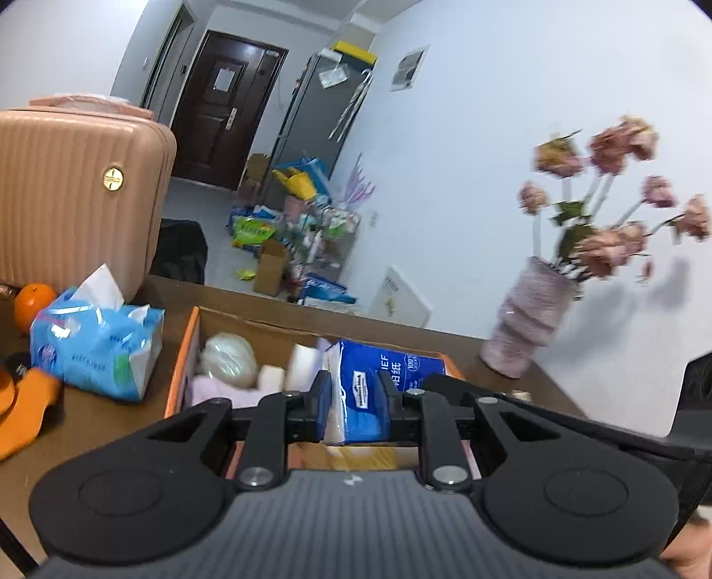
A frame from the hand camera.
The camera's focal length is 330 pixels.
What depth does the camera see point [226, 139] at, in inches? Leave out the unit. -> 151.5
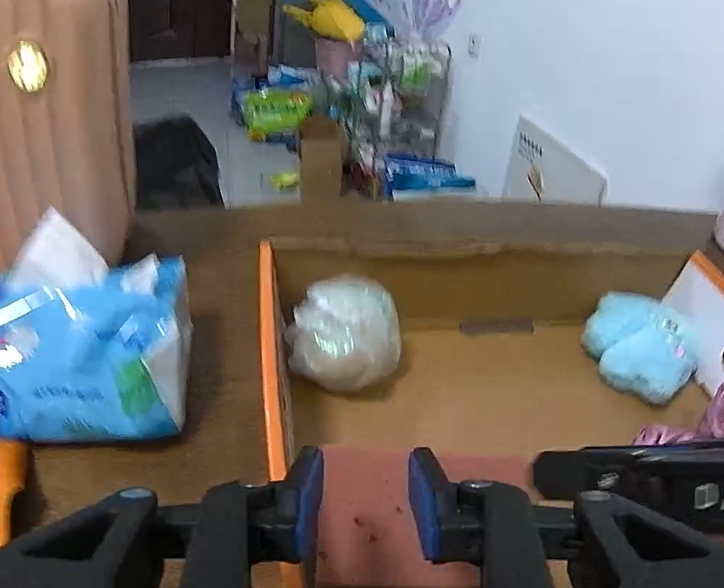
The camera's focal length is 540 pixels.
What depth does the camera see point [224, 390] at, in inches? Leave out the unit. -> 12.1
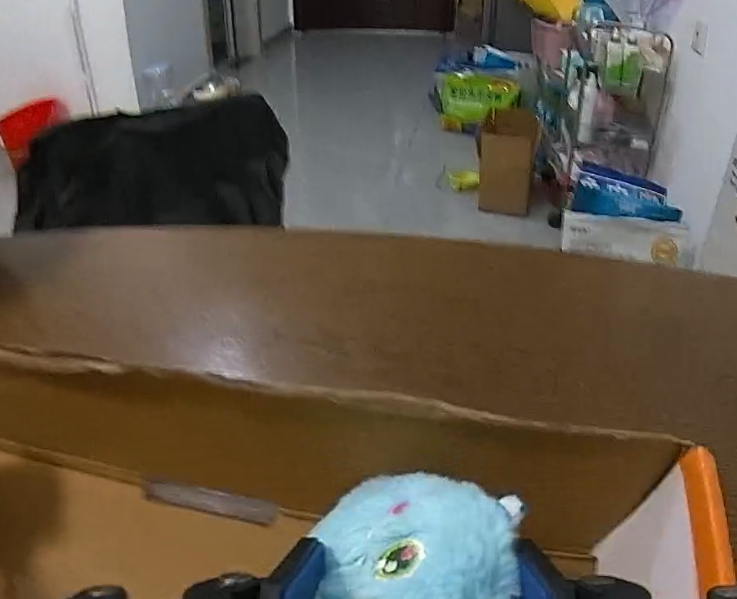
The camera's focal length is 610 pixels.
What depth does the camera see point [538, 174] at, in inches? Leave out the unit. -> 78.2
